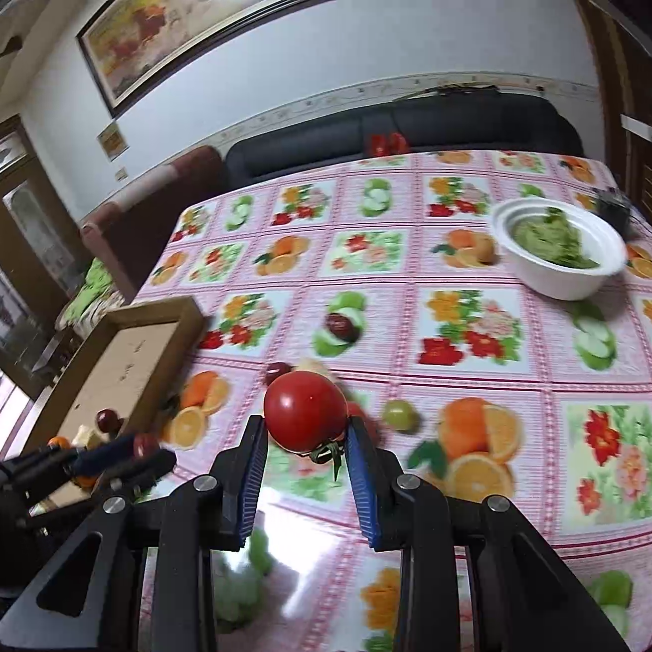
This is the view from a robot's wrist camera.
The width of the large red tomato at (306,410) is 3 cm.
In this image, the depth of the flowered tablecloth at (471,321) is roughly 24 cm.
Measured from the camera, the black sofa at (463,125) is 94 cm away.
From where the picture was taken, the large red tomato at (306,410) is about 11 cm away.
